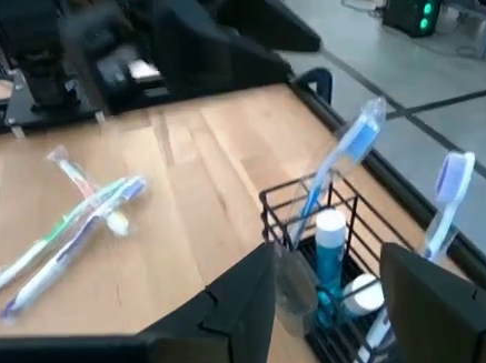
In the end effector frame, the vertical misalignment between the approach axis and the toothbrush at x=5, y=278 is 135 mm down.
The approach depth from the fingertips to the toothbrush at x=5, y=278 is about 192 mm.
Lining my fingers up with the toothbrush at x=5, y=278 takes a sideways move of 287 mm left.
